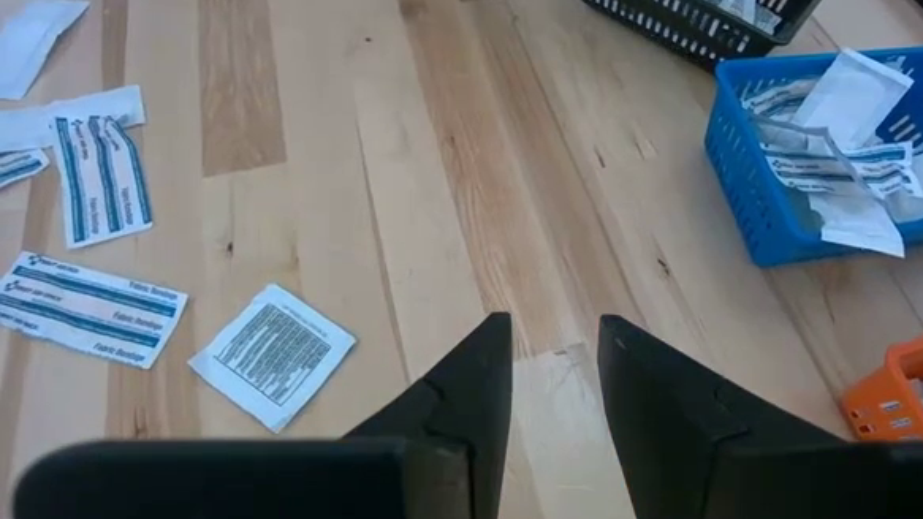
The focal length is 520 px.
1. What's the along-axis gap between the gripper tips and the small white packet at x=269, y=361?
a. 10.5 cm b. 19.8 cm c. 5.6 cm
a.
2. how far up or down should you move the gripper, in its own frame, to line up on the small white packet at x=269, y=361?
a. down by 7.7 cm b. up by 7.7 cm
a.
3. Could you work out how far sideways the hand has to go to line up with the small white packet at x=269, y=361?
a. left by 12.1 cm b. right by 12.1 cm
a.
